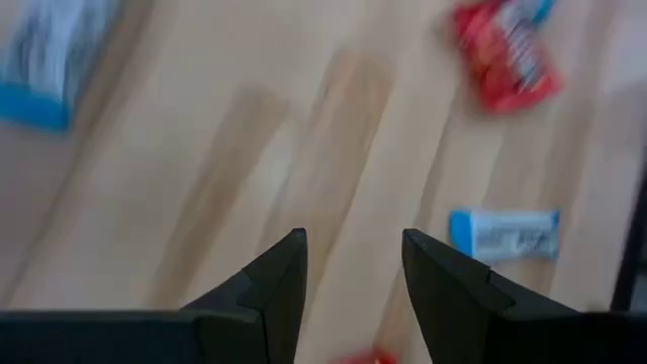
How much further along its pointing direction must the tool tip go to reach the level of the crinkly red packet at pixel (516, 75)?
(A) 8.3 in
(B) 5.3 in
B
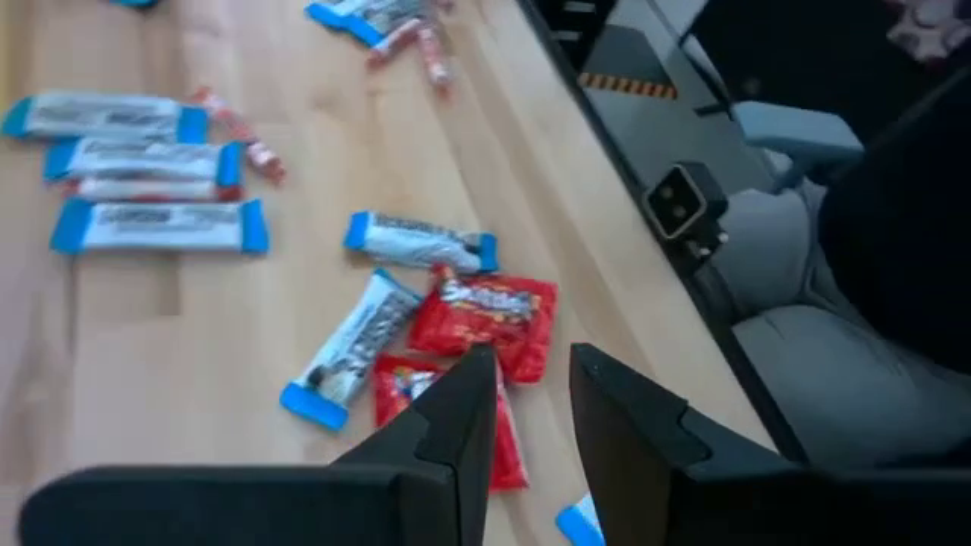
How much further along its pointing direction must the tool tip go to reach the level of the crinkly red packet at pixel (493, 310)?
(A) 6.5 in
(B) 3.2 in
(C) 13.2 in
A
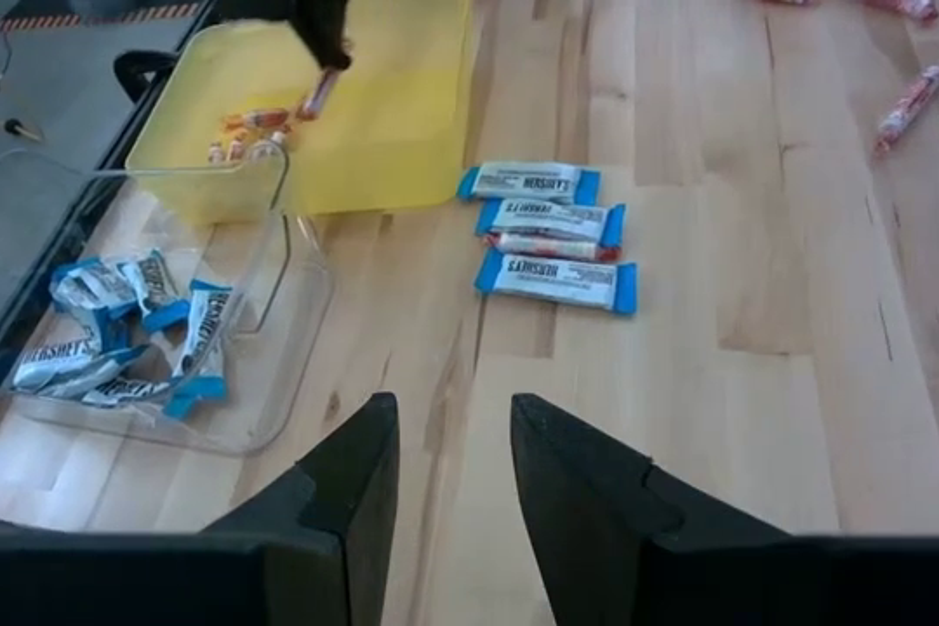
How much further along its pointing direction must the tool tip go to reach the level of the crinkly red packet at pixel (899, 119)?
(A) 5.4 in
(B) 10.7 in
B
